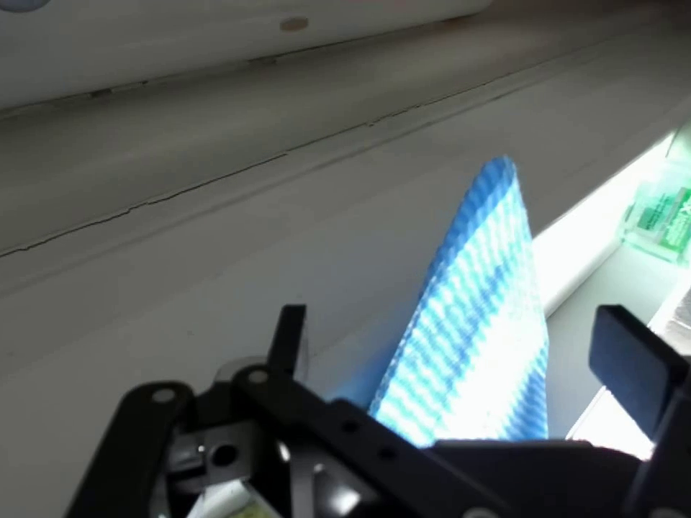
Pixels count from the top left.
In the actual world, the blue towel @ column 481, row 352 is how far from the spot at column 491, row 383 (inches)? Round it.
1 in
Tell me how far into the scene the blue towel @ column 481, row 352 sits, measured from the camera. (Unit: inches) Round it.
9 in
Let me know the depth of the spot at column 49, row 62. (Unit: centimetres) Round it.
30 cm
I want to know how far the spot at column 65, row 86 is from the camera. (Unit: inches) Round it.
12 in
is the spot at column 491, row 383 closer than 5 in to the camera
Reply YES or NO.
NO
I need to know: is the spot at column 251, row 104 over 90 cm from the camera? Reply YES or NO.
NO
